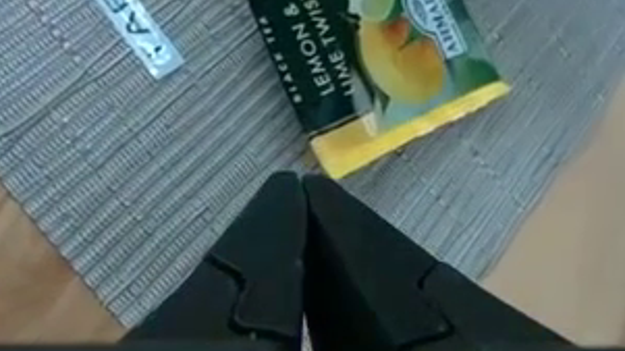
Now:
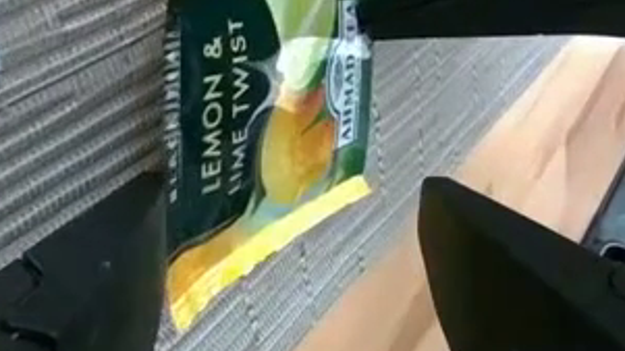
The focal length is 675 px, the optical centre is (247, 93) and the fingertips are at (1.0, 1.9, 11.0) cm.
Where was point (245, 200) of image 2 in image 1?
[369, 100]
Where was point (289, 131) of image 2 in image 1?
[385, 49]
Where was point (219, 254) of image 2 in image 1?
[358, 138]
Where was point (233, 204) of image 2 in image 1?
[356, 102]
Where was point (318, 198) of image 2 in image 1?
[457, 98]
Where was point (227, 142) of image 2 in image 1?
[327, 62]
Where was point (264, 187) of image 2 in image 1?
[385, 92]
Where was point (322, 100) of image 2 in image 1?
[409, 26]
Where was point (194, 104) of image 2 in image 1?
[290, 44]
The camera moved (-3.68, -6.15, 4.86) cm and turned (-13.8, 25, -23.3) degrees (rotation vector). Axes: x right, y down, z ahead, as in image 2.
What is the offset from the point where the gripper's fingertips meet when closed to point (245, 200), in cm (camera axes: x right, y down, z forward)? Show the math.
In image 1: (369, 100)
Lens distortion: small
Corrected for the turn = (369, 100) rotated by (13.8, -25, 23.3) degrees = (97, -76)
Disparity in y = -76 - 200 = -276 px
Pixels from centre = -76 - 93 = -169 px
Depth = (focal length × move down - pixels from centre × move ahead) / disparity = (675 × (-6.15) - (-169) × 4.86) / (-276) = (-4151.25 - (-821.34)) / (-276) = -3329.91 / (-276) = 12.1 cm
Right of the camera = (x - centre x) × depth / focal length = (245 - 247) × 12.1 / 675 = 0.0 cm
Down from the camera = (y - centre y) × depth / focal length = (200 - 93) × 12.1 / 675 = 1.9 cm
Offset = (right, down, depth) - fingertips = (0.0, 1.9, 12.1) - (1.0, 1.9, 11.0) = (-1.0, 0.0, 1.1) cm
Between the fingers? maybe
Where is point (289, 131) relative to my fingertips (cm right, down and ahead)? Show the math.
In image 1: (385, 49)
Lens distortion: small
Corrected for the turn = (385, 49) rotated by (13.8, -25, 23.3) degrees = (133, -118)
Disparity in y = -118 - 131 = -249 px
Pixels from centre = -118 - 93 = -211 px
Depth = (focal length × move down - pixels from centre × move ahead) / disparity = (675 × (-6.15) - (-211) × 4.86) / (-249) = (-4151.25 - (-1025.46)) / (-249) = -3125.79 / (-249) = 12.6 cm
Right of the camera = (x - centre x) × depth / focal length = (289 - 247) × 12.6 / 675 = 0.8 cm
Down from the camera = (y - centre y) × depth / focal length = (131 - 93) × 12.6 / 675 = 0.7 cm
Offset = (right, down, depth) - fingertips = (0.8, 0.7, 12.6) - (1.0, 1.9, 11.0) = (-0.2, -1.2, 1.6) cm
Between the fingers? no
